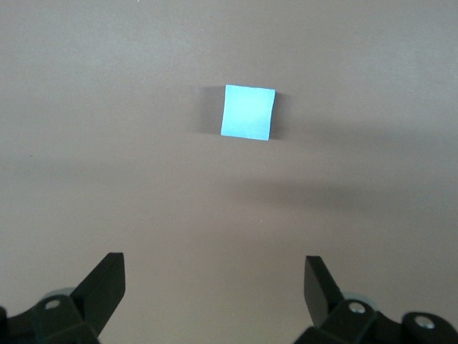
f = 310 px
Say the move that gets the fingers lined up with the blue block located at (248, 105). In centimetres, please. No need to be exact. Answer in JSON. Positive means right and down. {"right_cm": 3, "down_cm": -11}
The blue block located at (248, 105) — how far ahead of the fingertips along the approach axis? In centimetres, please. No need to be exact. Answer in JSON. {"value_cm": 21}
